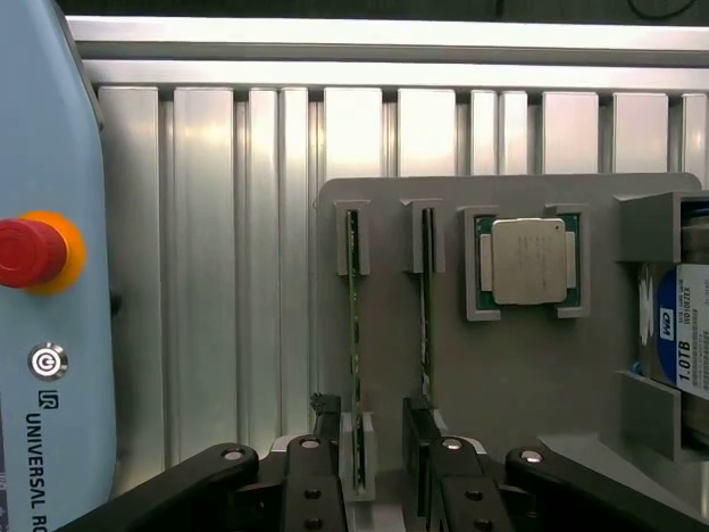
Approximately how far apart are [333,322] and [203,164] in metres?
0.11

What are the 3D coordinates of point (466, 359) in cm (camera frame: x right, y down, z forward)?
(6.0, 5.0, 23.8)

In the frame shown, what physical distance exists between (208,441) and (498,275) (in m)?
0.18

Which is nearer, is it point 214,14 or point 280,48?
point 280,48

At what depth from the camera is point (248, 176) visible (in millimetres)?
242

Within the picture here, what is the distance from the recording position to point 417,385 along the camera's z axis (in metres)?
0.24

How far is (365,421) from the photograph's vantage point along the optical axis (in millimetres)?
226

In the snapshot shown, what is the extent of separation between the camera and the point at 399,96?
242mm

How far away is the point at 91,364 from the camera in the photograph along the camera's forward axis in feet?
0.67

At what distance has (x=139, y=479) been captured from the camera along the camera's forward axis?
239mm

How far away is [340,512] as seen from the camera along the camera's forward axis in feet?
0.25

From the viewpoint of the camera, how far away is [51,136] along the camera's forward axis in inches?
7.71

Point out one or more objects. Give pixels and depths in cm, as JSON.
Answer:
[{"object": "teach pendant", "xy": [42, 275], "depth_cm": 18.3}, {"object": "silver processor chip", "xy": [528, 262], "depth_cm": 22.4}, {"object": "blue-labelled hard drive", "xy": [686, 332], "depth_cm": 20.3}, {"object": "slatted table", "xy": [208, 275], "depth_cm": 24.0}, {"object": "grey holder", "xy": [508, 372], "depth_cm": 23.9}]

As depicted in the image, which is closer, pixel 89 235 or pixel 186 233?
pixel 89 235

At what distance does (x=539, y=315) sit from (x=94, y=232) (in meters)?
0.22

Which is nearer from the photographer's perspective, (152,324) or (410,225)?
(410,225)

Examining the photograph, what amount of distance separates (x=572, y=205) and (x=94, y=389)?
0.813ft

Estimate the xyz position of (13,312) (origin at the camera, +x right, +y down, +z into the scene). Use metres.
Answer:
(-0.155, 0.021, 0.200)
